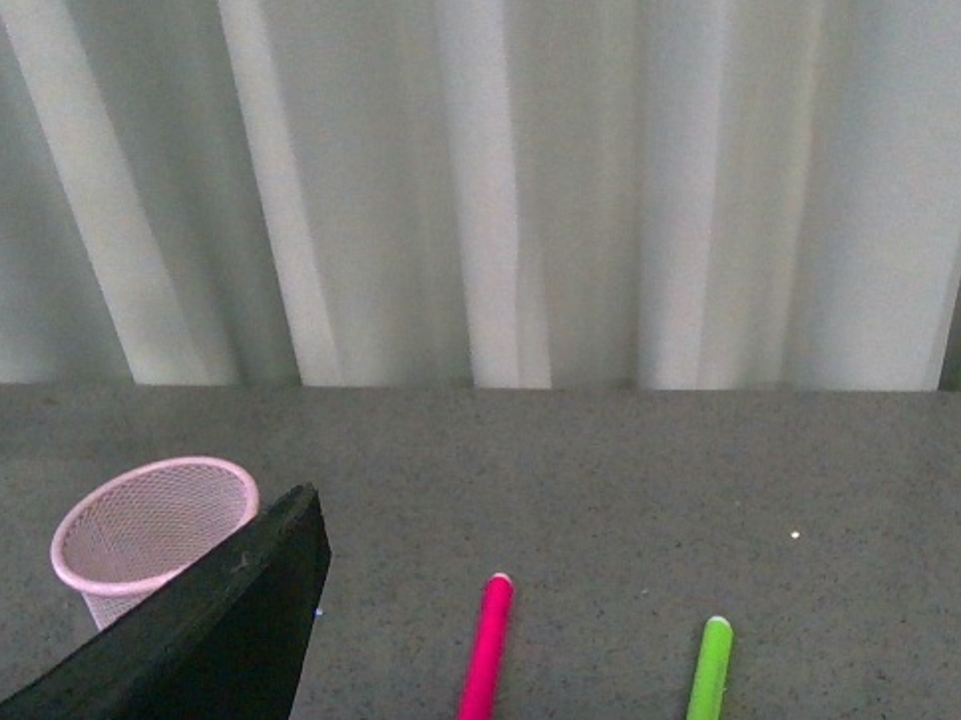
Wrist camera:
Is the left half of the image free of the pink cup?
no

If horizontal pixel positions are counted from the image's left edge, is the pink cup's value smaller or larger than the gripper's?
smaller

